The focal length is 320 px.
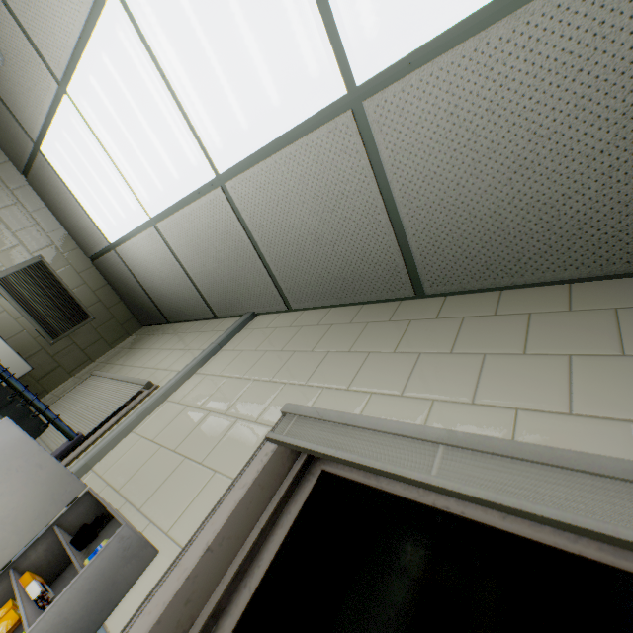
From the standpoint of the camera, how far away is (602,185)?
108cm

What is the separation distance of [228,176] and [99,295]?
291 cm

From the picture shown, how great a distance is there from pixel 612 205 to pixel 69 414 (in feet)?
11.1

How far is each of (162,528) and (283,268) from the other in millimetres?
1508

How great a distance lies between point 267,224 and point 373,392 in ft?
4.07

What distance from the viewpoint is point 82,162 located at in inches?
104

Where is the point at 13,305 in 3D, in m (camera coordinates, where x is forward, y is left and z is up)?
(3.26, 3.12, 0.12)

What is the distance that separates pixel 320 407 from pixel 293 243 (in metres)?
1.10

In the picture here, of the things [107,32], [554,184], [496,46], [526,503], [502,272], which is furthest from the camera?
[107,32]

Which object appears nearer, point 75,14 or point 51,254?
point 75,14

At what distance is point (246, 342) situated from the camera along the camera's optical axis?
2260 millimetres

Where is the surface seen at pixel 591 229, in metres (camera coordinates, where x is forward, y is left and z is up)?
(1.16, -1.01, 0.32)

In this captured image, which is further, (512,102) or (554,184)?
(554,184)

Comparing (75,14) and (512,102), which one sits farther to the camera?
(75,14)

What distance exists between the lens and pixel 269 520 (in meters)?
1.14

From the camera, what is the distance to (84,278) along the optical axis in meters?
3.74

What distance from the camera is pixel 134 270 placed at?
333cm

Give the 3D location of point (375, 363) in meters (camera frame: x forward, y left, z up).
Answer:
(1.43, -0.27, -0.21)

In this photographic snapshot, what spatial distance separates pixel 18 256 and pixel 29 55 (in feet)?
6.51

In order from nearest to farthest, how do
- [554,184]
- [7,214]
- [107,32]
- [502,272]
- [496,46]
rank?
[496,46] → [554,184] → [502,272] → [107,32] → [7,214]

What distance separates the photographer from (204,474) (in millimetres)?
1300

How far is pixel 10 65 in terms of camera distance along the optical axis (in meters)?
2.37

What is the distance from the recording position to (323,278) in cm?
200
